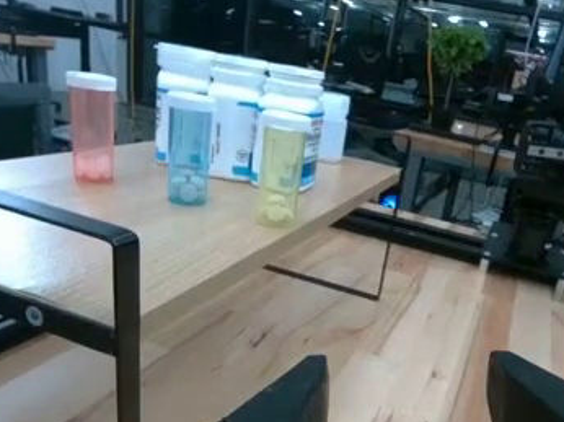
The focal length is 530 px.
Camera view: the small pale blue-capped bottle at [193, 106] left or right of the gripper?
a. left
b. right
a.
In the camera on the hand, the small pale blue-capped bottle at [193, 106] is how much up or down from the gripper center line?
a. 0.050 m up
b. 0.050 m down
a.
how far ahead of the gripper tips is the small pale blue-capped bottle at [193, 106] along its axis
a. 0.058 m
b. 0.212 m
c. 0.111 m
b.
